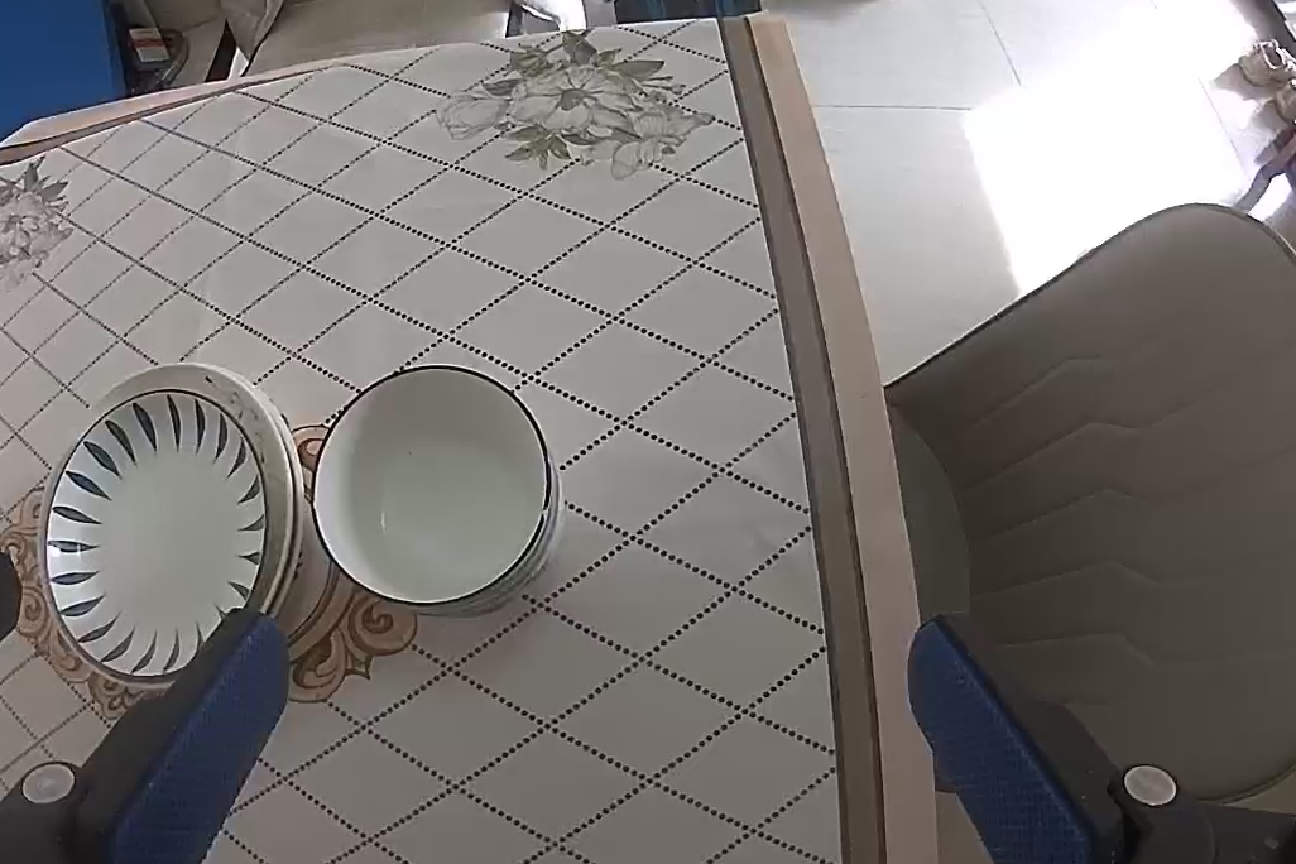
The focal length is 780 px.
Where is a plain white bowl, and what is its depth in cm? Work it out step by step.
Position in the image: (436, 489)
Endpoints: (420, 608), (454, 367)
Apparent size = sqrt((454 - 420)^2 + (608 - 367)^2) = 243 px
Physical size ≈ 12.0 cm
Depth = focal length * physical size / apparent size = 780 * 12.0 / 243 = 38.5 cm
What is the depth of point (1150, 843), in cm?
5.6
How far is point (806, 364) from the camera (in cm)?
45.4
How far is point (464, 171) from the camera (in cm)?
53.0
